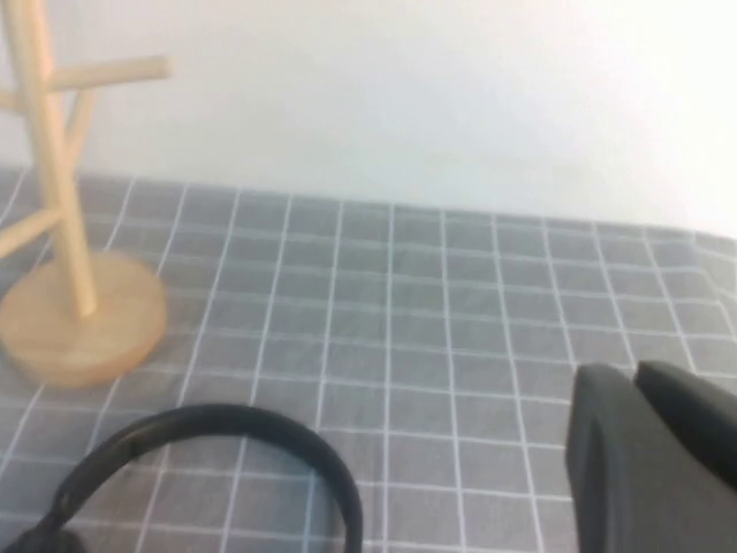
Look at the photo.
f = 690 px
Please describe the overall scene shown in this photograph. The photograph shows a greyish surface marked with a grid of pale lines, in front of a plain white background. A light wooden stand with a round base and several pegs is on the left, and a black curved object arches up from the lower left. A dark object, possibly part of the gripper, occupies the lower right corner.
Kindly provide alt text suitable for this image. A wooden stand with pegs and a black curved object on a grid-patterned surface.
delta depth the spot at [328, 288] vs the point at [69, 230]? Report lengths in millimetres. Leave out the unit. 120
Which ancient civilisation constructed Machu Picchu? The Inca civilisation.
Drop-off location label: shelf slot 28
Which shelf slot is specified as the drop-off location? The specified drop-off location is shelf slot 28.
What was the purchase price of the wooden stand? The photo cannot show that.
